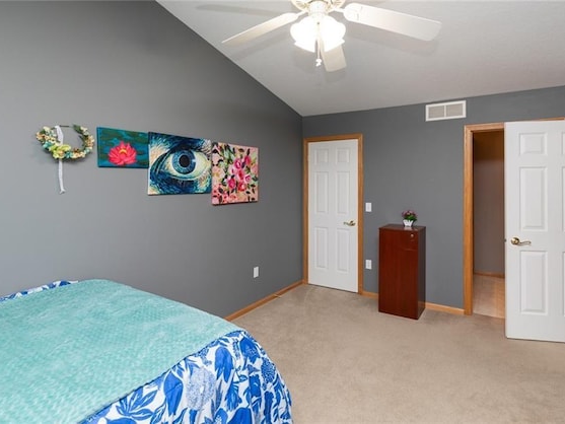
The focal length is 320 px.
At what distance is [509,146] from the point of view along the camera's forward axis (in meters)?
2.91

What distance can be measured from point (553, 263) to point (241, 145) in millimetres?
3152

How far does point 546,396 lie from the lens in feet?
6.80

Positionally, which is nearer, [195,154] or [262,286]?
[195,154]

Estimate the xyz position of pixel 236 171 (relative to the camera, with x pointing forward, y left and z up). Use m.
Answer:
(3.36, 0.48, 0.42)

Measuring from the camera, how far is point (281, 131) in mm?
4075

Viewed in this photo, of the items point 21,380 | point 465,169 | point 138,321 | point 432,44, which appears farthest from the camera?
point 465,169

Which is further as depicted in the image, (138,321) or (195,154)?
(195,154)

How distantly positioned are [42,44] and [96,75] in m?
0.33

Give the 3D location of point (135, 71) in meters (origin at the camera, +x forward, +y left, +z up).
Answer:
(2.46, 1.12, 1.07)

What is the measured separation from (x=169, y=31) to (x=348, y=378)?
121 inches

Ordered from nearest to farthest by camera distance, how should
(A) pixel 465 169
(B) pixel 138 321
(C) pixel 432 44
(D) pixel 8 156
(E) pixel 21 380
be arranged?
1. (E) pixel 21 380
2. (B) pixel 138 321
3. (D) pixel 8 156
4. (C) pixel 432 44
5. (A) pixel 465 169

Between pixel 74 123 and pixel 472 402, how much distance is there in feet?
10.3

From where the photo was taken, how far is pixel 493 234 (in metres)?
5.08

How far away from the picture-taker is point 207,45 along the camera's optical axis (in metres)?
3.02

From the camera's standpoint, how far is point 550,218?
2.82 meters

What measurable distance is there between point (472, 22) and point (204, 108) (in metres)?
2.25

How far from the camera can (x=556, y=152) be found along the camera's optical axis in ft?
9.13

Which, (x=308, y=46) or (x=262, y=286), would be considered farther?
(x=262, y=286)

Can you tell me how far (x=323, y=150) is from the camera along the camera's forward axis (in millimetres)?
4397

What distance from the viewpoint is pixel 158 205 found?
8.78 ft

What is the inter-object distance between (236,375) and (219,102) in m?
2.57

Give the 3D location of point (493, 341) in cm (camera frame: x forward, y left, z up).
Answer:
(285, -190, -116)
